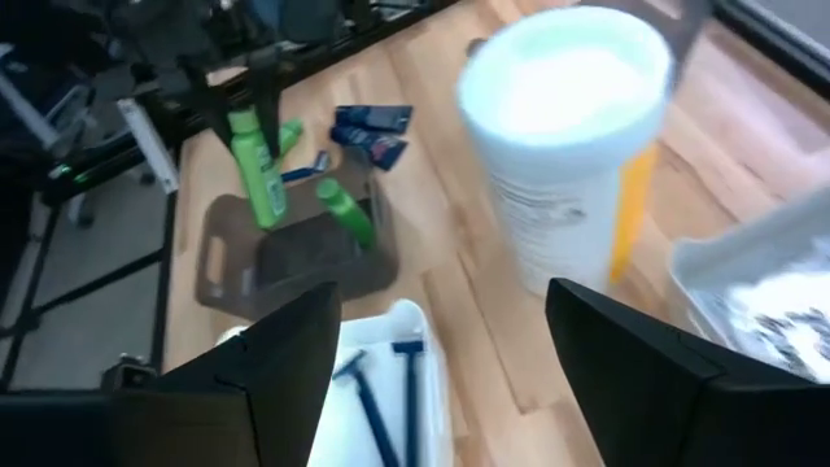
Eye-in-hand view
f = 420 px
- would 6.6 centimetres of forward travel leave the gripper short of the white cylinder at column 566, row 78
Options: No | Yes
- Yes
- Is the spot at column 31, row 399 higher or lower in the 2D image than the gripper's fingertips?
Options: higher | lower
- lower
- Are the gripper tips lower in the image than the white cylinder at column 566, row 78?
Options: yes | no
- yes
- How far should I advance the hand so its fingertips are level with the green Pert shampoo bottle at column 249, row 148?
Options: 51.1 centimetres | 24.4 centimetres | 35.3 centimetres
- 24.4 centimetres
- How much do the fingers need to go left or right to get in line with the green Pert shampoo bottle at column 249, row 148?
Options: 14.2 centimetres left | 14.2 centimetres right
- 14.2 centimetres left
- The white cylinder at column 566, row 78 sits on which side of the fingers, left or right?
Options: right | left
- right
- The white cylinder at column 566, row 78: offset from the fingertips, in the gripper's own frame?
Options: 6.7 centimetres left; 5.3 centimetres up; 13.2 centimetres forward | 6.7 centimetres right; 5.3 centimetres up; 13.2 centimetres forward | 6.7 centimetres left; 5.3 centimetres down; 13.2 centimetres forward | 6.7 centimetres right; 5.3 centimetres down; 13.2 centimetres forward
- 6.7 centimetres right; 5.3 centimetres up; 13.2 centimetres forward
